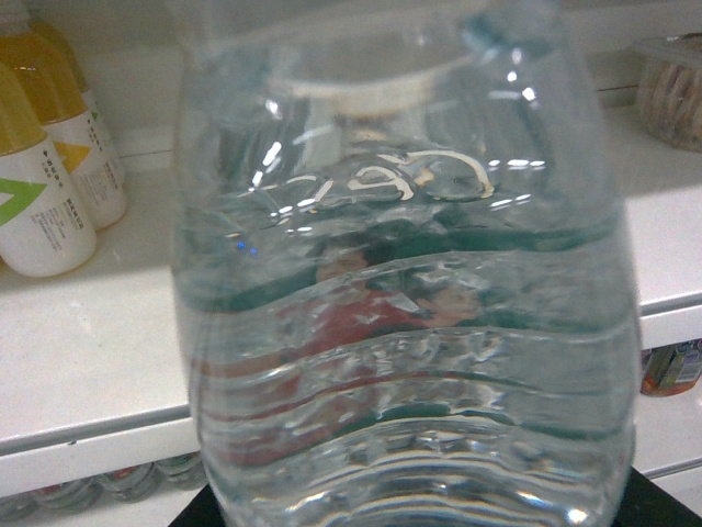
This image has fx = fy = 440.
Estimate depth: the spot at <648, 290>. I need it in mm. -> 300 mm
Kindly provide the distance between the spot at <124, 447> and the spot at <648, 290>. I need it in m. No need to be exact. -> 0.35 m
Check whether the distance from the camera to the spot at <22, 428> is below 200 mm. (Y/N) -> N
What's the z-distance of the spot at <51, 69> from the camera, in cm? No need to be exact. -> 35 cm
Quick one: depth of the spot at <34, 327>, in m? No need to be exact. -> 0.32 m
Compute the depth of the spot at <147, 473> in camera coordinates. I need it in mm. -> 476 mm
